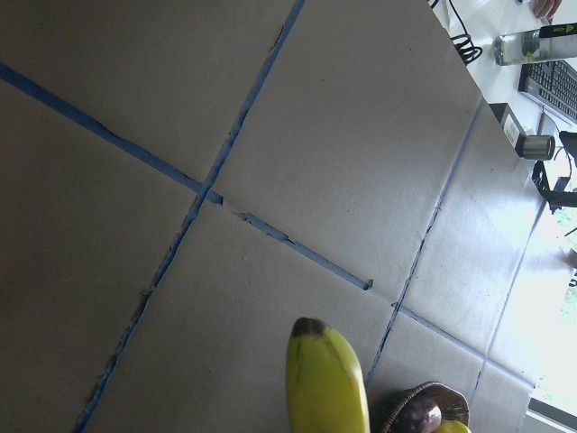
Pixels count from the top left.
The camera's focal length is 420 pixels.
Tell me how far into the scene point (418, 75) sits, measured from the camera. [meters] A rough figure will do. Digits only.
0.60
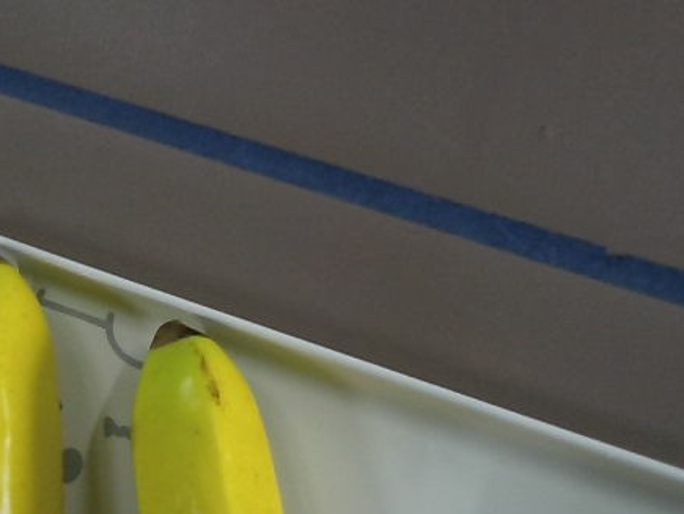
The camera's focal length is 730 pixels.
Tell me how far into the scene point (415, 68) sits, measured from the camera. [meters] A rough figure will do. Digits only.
0.23
